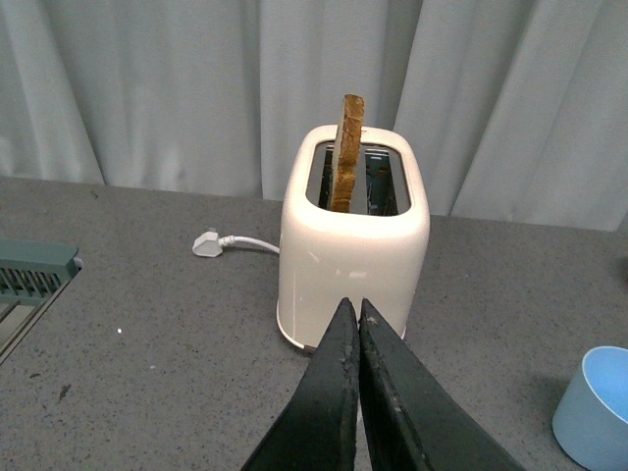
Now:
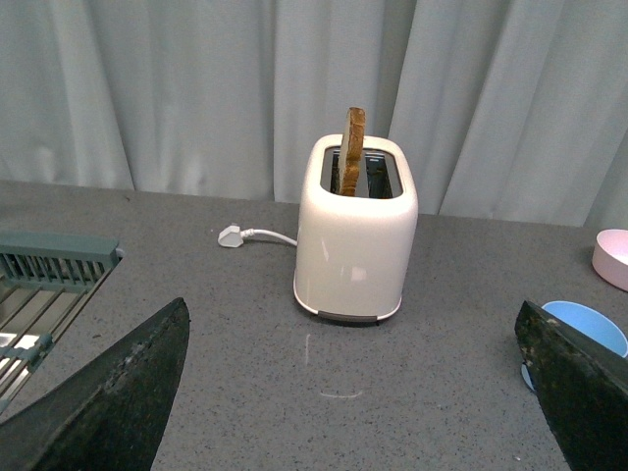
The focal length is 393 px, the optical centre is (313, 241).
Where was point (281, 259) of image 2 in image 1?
[265, 272]
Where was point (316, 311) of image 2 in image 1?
[302, 346]
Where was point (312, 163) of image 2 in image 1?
[298, 166]
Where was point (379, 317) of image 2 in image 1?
hidden
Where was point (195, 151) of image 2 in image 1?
[171, 141]
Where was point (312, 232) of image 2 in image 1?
[297, 253]
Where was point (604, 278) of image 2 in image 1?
out of view
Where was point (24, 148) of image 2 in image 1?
out of view
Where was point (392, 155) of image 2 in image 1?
[398, 152]
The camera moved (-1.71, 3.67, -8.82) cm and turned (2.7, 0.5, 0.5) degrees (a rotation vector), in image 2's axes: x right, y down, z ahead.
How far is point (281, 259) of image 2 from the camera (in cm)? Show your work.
In image 1: (265, 272)
Lens distortion: small
With the camera's turn undone = (265, 272) rotated by (-2.7, -0.5, -0.5) degrees = (262, 291)
Parallax in y = 291 − 259 = 32 px
Pixels from centre = 291 − 241 = 50 px
Depth = (focal length × move down − pixels from centre × move ahead) / parallax = (393 × 3.67 − 50 × (-8.82)) / 32 = (1442.31 − (-441)) / 32 = 1883.31 / 32 = 58.9 cm
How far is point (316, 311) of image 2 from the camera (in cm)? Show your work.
In image 1: (302, 346)
Lens distortion: small
With the camera's turn undone = (302, 346) rotated by (-2.7, -0.5, -0.5) degrees = (299, 366)
Parallax in y = 366 − 311 = 55 px
Pixels from centre = 366 − 241 = 125 px
Depth = (focal length × move down − pixels from centre × move ahead) / parallax = (393 × 3.67 − 125 × (-8.82)) / 55 = (1442.31 − (-1102.5)) / 55 = 2544.81 / 55 = 46.3 cm
